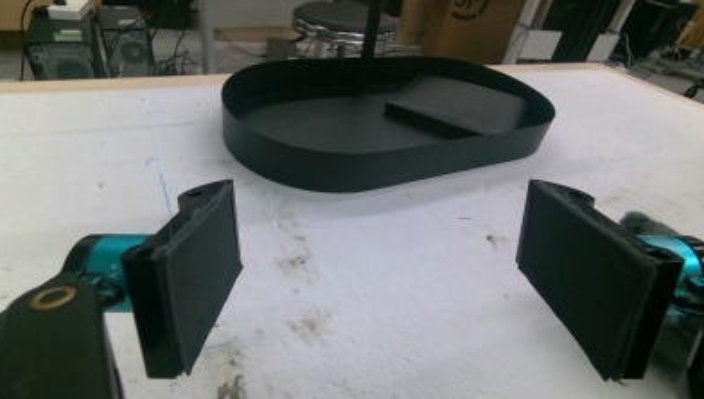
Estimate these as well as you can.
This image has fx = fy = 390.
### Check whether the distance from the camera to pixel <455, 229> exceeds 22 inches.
No

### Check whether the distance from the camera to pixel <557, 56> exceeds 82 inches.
No

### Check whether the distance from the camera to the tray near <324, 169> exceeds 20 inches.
No

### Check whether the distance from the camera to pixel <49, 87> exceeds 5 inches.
Yes

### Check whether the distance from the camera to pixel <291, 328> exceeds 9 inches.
No

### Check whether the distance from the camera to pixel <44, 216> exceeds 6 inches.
Yes

